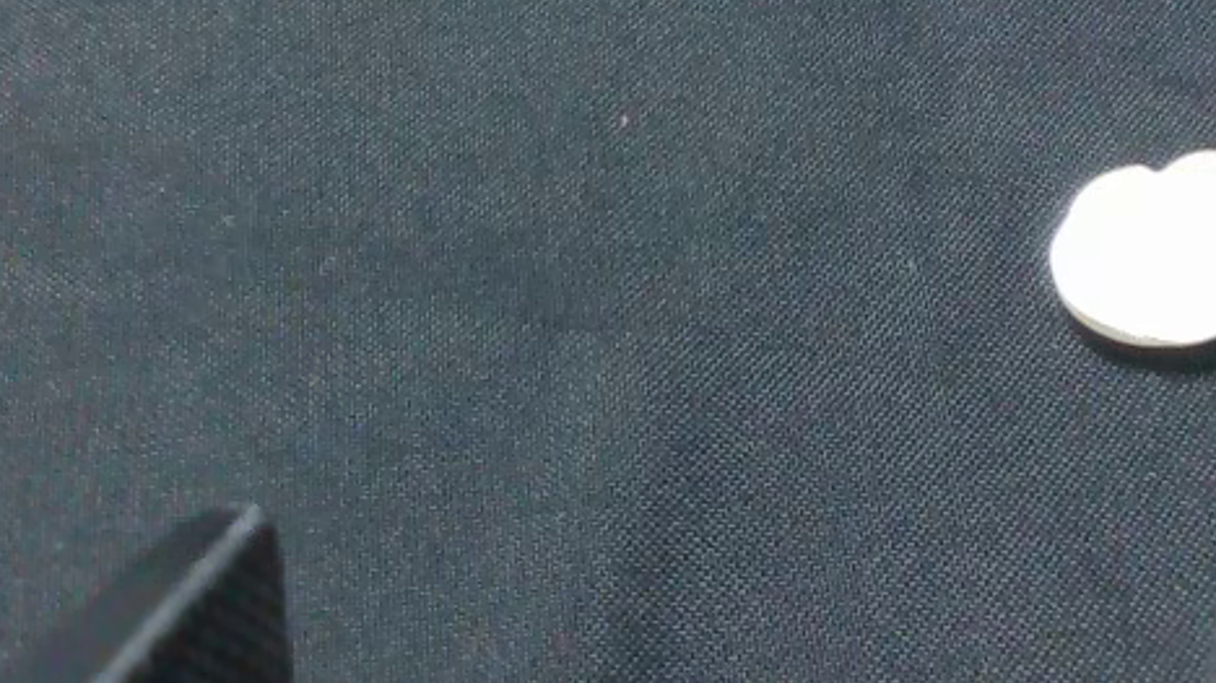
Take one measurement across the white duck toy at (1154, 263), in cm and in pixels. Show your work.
Physical size ~ 4.5 cm
Edges: (1131, 342), (1188, 153)
Apparent size = sqrt((1188 - 1131)**2 + (342 - 153)**2) = 197 px
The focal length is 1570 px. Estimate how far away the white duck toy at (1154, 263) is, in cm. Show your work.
Distance = focal length * physical size / apparent size = 1570 * 4.5 / 197 = 35.9 cm
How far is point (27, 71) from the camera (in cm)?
41.4
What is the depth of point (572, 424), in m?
0.37
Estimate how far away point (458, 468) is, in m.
0.36
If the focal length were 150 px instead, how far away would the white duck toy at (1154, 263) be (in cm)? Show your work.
Distance = focal length * physical size / apparent size = 150 * 4.5 / 197 = 3.4 cm
